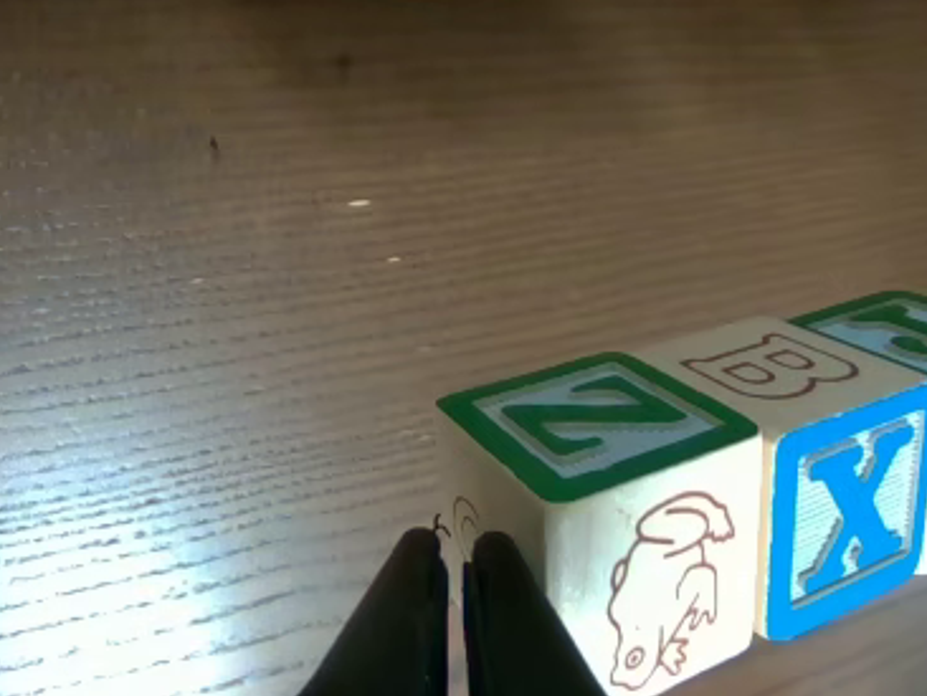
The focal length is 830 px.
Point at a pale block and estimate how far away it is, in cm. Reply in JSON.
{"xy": [839, 406], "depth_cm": 9.9}
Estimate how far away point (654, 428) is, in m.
0.096
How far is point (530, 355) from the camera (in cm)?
24.1
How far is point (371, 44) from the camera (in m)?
0.204
